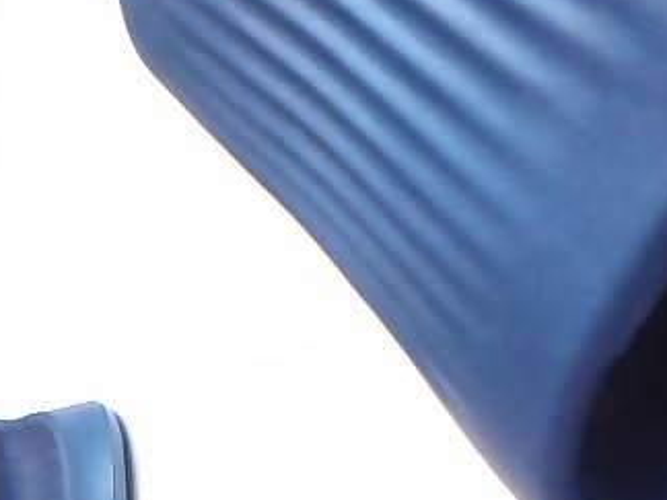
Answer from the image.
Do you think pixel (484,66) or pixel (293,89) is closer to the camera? Pixel (484,66)
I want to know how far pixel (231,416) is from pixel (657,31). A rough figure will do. 223 millimeters
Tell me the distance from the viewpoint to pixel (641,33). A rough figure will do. 77 millimeters
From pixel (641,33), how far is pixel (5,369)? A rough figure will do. 544 millimeters
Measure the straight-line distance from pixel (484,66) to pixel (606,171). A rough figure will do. 16 millimeters
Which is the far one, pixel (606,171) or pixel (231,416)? Pixel (231,416)
